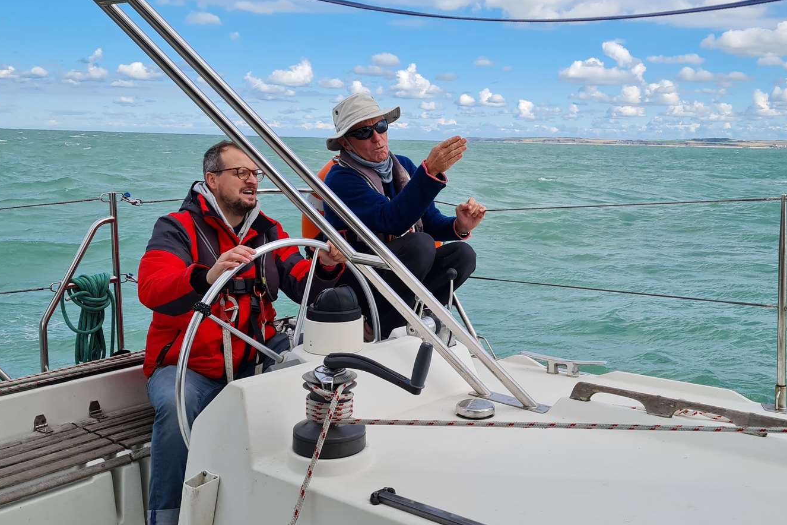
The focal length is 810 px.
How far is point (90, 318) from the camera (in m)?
3.002
